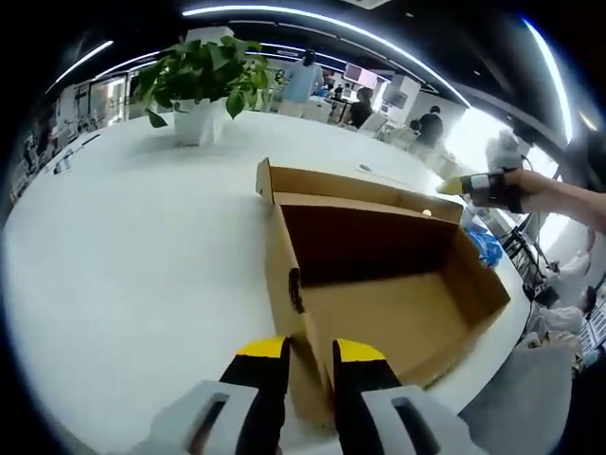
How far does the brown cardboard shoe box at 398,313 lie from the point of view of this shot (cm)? About 20.5 cm from the camera.
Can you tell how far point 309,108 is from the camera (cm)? 229.4 cm from the camera.
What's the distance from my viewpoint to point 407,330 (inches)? 7.5 in from the camera.
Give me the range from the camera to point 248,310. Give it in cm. 18.0 cm, roughly.
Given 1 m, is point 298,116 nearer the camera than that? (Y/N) N
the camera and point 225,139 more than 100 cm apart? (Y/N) N
